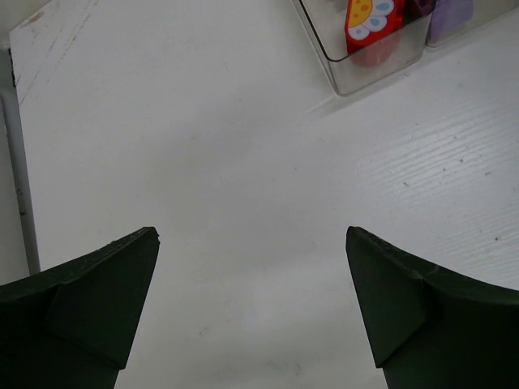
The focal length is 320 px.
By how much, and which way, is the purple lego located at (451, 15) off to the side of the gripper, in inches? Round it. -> right by 6
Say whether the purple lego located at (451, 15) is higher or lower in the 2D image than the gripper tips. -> higher
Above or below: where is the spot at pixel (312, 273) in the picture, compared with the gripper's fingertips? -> below
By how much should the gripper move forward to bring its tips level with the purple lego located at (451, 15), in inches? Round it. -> 7
